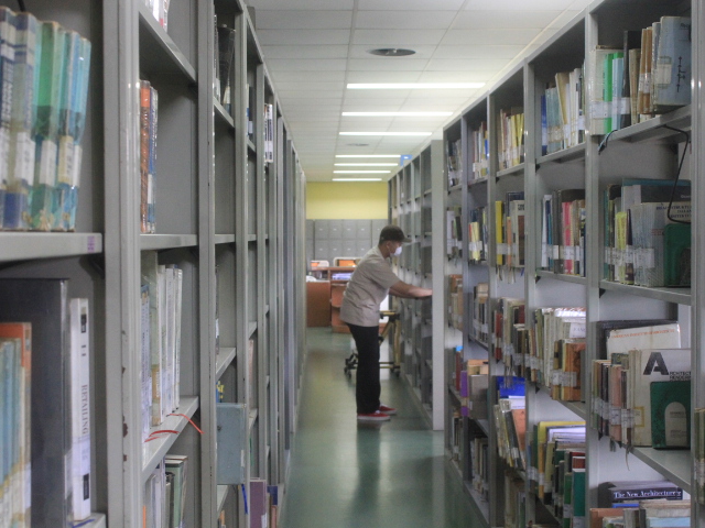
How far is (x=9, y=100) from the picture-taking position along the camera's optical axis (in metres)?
0.77

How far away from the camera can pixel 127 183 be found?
1.04 m

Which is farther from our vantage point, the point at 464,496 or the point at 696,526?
the point at 464,496

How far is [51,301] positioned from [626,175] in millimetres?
2034

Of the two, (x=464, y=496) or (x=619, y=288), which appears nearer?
(x=619, y=288)

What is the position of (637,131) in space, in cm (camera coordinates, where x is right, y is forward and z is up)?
(82, 213, 38)

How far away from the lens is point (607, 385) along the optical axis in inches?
90.4

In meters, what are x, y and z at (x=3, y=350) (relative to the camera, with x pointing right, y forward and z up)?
(-0.37, 0.79, -0.09)

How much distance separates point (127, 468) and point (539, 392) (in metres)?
2.46

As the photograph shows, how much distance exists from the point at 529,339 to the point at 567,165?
0.77 m

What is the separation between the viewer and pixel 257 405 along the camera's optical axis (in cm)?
333

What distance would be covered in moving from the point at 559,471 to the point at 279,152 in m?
2.43

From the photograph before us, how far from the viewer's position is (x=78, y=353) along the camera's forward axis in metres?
0.96

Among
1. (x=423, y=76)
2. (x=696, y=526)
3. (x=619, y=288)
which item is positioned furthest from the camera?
(x=423, y=76)

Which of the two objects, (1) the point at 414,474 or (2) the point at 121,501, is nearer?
(2) the point at 121,501

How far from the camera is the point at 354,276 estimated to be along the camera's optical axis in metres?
6.46

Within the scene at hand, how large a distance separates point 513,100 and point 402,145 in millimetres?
8791

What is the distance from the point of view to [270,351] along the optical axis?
3.82 metres

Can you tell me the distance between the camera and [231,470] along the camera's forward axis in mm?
1934

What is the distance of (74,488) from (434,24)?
17.1 feet

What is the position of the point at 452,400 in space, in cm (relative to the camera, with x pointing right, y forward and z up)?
(71, 529, -98)

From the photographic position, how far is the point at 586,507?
2.48 metres

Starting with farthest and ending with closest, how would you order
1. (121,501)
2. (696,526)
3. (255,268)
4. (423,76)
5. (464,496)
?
1. (423,76)
2. (464,496)
3. (255,268)
4. (696,526)
5. (121,501)
